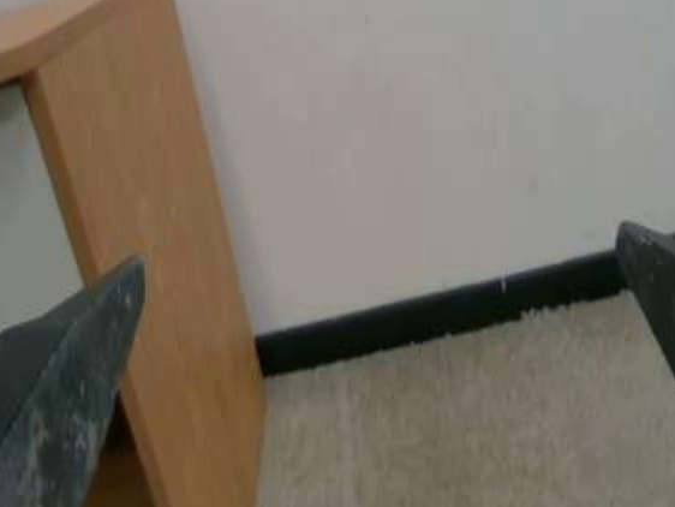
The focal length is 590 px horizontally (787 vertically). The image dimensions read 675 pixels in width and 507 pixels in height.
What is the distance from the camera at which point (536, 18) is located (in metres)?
0.690

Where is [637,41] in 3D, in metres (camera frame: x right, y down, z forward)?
(0.364, -0.193, 0.701)

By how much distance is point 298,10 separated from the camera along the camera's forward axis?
26.84 inches

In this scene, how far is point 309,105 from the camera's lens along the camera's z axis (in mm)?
722

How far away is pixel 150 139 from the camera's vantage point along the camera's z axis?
1.723 ft

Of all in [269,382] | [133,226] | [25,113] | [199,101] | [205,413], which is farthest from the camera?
[269,382]

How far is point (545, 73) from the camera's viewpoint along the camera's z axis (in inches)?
28.09

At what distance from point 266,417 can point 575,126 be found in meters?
0.492

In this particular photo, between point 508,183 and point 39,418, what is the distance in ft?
2.402

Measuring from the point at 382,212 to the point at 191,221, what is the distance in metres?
0.269

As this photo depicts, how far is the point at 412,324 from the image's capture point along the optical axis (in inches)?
32.87

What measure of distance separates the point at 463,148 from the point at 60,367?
2.270ft

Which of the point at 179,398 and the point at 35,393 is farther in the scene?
the point at 179,398

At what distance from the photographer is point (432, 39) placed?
69.6cm

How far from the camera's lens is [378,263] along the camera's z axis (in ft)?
2.640

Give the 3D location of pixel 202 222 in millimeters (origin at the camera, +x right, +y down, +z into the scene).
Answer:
(-146, -26, 644)

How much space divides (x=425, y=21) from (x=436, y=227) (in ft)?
0.679

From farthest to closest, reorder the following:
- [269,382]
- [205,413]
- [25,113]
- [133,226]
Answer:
[269,382] > [205,413] > [133,226] > [25,113]

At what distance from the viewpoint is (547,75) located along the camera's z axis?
0.715m

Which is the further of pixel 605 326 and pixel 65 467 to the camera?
pixel 605 326

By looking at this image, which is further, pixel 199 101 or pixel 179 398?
pixel 199 101

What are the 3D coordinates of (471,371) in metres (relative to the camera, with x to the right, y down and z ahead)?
(0.177, 0.115, 0.786)

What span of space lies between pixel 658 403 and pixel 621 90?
284 mm
